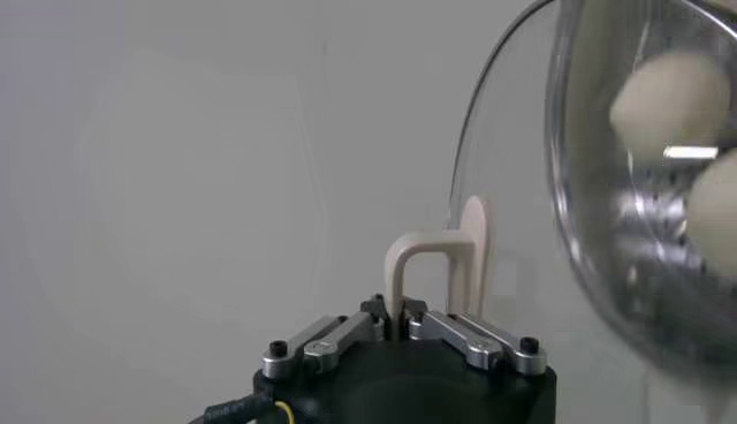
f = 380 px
The camera sees the point at (161,241) at a depth of 60.0 centimeters.
Checking the point at (182,379) against the point at (447,47), the farther from the camera turns out to be the point at (182,379).
A straight line from the point at (77,133) to the point at (39,150) would be 7.5 centimeters long.
With the point at (285,115) set to zero depth, the point at (126,394) sits at 10.8 centimeters.
The point at (77,133) is at a depth of 58.8 centimeters.
The point at (161,241) and the point at (285,115) are 28.2 centimeters apart.
